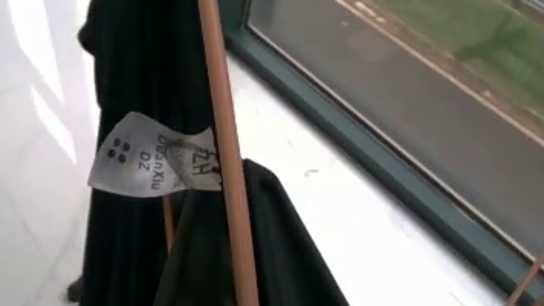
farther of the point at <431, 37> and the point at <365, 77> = point at <365, 77>
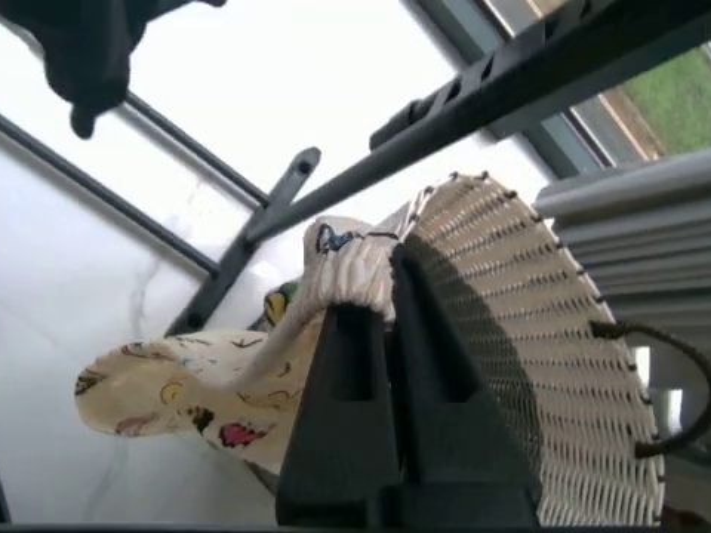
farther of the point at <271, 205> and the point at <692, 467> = point at <692, 467>
